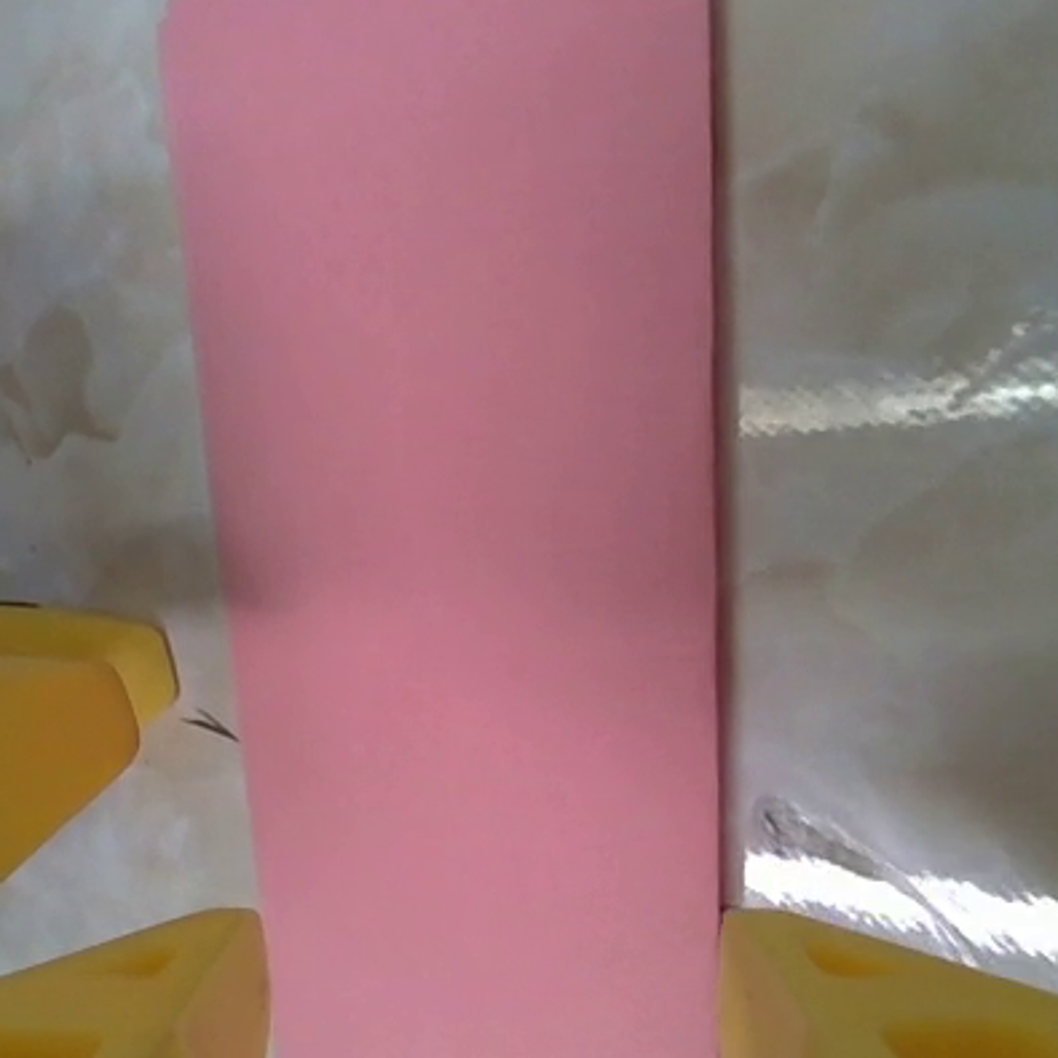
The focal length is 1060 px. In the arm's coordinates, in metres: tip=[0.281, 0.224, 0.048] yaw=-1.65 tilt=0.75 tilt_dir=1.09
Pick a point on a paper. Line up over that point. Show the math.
Paper: at (475, 550)
Where the gripper would land: (716, 814)
Gap right in the image ≈ -0.036 m
Gap up in the image ≈ 0.027 m
Image right, in the arm's axes = (cos(yaw), sin(yaw)) = (cos(-1.65), sin(-1.65)) = (-0.079, -0.997)
Image up, in the arm's axes = (-sin(yaw), cos(yaw)) = (0.997, -0.079)
Move = gap right × image right + gap up × image up = -0.036 × (-0.079, -0.997) + 0.027 × (0.997, -0.079) = (0.030, 0.034) m
New position = tip + move = (0.281, 0.224) + (0.030, 0.034) = (0.311, 0.258) m
Length of the move = √(0.030² + 0.034²) = 0.045 m
Lined up already (within 0.02 m)? 0.045 ≥ 0.02, so no
